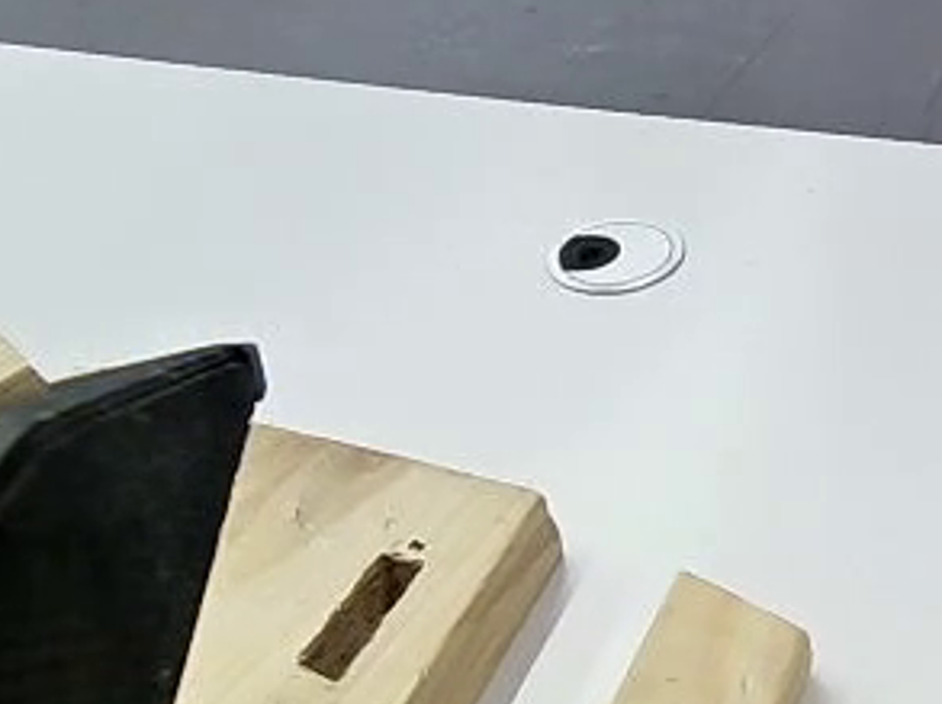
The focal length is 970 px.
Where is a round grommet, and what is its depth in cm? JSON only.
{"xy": [615, 255], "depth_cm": 40.9}
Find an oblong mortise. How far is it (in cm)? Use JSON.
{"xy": [352, 625], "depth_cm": 24.6}
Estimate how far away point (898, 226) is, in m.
0.400
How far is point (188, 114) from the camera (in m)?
0.604
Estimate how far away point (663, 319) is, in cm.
36.9
